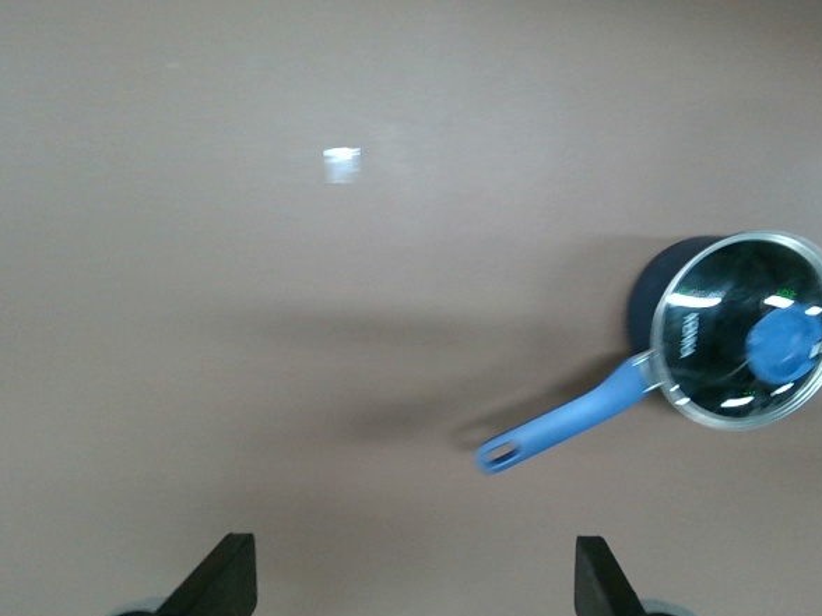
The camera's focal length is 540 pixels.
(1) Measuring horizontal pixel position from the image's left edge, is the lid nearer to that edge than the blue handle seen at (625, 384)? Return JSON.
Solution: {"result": "no"}
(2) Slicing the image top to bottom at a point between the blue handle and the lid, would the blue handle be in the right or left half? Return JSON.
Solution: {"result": "left"}
